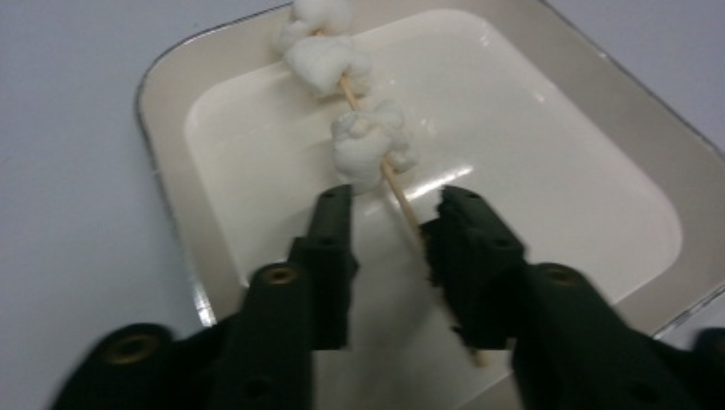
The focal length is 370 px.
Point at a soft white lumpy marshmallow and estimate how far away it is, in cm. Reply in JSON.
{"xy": [324, 58], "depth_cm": 12.1}
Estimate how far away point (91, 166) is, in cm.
13.0
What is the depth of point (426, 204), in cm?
12.2
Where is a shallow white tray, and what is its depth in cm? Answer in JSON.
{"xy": [544, 132], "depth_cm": 13.6}
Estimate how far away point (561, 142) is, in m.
0.133
